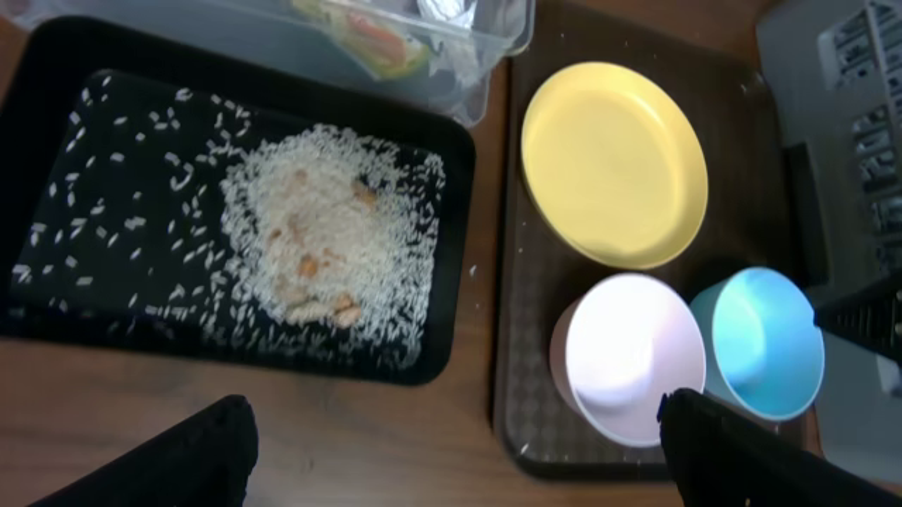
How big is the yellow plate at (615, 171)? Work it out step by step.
Actual size: about 18.6 cm
Edge pixels: (541, 85), (687, 246)
Size in the image = sqrt((687 - 541)^2 + (246 - 85)^2) = 217 px
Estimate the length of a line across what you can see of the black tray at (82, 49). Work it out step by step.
Actual size: about 18.8 cm
Edge pixels: (210, 358), (246, 63)
Size in the image = sqrt((246 - 210)^2 + (358 - 63)^2) = 297 px
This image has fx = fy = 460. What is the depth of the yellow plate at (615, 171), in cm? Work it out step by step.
Depth = focal length * actual size / size in the image = 460 * 18.6 / 217 = 39.4 cm
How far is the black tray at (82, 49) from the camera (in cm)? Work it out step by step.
Depth = focal length * actual size / size in the image = 460 * 18.8 / 297 = 29.1 cm
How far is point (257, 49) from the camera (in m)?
0.30
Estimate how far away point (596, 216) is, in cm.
38.9
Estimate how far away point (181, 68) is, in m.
0.29
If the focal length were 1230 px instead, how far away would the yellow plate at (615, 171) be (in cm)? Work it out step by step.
Depth = focal length * actual size / size in the image = 1230 * 18.6 / 217 = 105.4 cm
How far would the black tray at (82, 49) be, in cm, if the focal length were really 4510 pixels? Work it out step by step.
Depth = focal length * actual size / size in the image = 4510 * 18.8 / 297 = 285.5 cm
